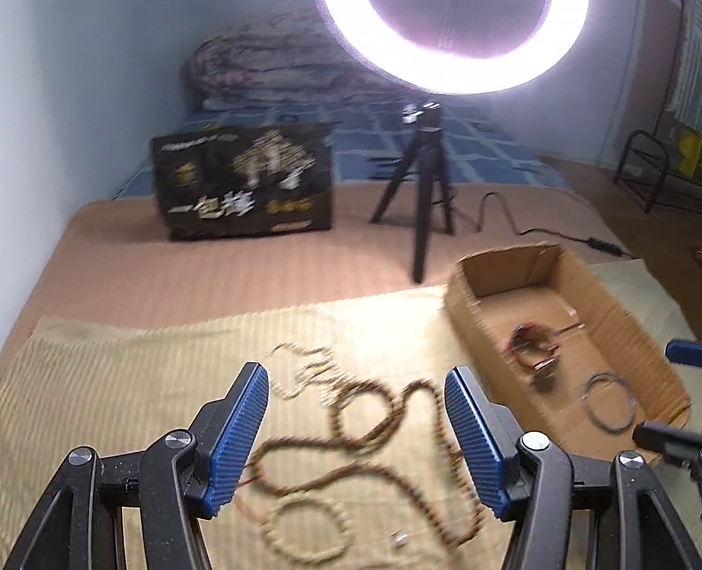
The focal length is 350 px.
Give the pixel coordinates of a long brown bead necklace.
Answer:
(370,435)

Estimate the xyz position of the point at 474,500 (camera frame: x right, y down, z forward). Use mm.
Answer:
(95, 167, 223)

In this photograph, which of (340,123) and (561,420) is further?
(340,123)

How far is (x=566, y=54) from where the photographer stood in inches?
9.63

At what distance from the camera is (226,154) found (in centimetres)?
38.8

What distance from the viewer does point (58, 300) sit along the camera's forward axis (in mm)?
342

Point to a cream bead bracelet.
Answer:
(307, 532)

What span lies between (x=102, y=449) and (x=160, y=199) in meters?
0.308

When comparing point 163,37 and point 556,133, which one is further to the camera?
point 556,133

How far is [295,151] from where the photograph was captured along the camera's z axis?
400 mm

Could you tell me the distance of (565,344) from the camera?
33.0 cm

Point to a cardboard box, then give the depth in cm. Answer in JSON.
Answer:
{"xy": [633, 344], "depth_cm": 27.9}

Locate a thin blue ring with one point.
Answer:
[607, 401]

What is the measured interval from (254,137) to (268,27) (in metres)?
0.736

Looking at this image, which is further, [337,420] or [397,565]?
[337,420]

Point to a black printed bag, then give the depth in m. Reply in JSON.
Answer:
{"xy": [244, 181], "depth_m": 0.412}

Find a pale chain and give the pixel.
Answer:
(307,372)

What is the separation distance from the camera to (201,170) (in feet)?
1.291

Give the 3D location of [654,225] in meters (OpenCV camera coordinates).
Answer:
(1.499, -0.288, 1.241)

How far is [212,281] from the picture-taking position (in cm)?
39.2

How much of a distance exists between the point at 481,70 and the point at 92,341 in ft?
1.623

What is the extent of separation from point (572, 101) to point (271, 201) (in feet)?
6.288

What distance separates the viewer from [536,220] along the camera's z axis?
0.525 metres
